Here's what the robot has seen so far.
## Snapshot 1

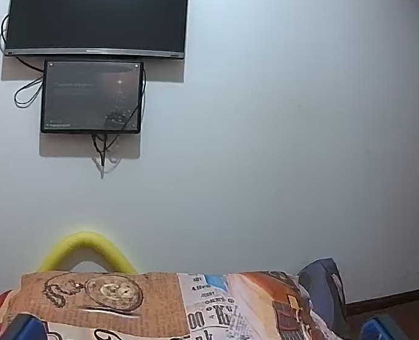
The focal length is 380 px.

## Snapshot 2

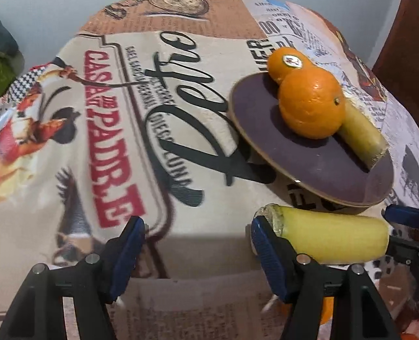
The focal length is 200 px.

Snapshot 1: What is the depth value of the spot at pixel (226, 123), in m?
roughly 1.63 m

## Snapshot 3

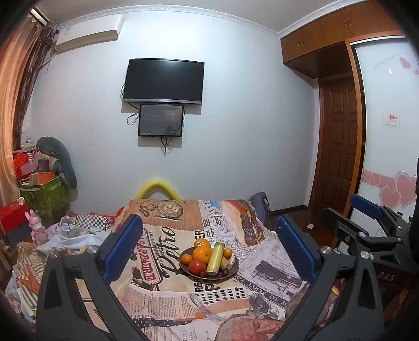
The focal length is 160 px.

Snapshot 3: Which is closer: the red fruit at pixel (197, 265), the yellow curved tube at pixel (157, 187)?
the red fruit

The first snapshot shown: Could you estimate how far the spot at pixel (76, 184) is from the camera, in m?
roughly 1.47 m

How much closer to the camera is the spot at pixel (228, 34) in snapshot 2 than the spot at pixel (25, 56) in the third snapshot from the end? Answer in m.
1.04 m

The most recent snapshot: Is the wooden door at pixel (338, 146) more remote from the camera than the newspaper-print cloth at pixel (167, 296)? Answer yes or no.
yes

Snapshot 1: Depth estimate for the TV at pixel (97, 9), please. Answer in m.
roughly 1.37 m

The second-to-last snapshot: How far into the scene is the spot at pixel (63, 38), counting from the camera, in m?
roughly 0.74 m

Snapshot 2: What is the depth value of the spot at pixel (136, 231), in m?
roughly 0.10 m

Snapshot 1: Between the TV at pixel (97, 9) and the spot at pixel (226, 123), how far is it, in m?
roughly 0.74 m

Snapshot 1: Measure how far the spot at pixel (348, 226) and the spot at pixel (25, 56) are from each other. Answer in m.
roughly 1.73 m

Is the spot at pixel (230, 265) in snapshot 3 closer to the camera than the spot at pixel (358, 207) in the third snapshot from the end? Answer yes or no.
yes

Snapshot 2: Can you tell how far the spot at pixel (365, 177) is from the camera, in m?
roughly 0.15 m

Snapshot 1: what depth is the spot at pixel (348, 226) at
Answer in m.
roughly 1.88 m

